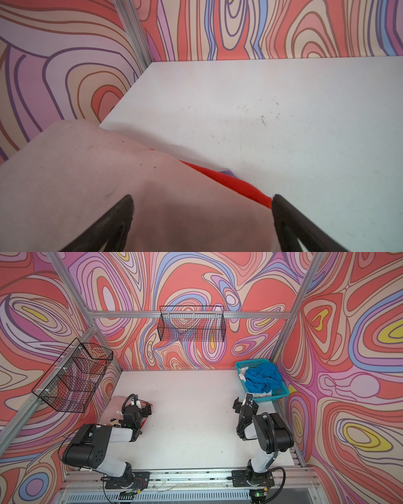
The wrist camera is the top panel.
### how far ahead of the gripper tips is the pink cloth at pixel <87, 185> along its axis
Round it.
Around 2 centimeters

### The gripper needs to line up with the pink cloth at pixel <87, 185>; what side-to-side move does that take? Round it.
Left by 9 centimeters

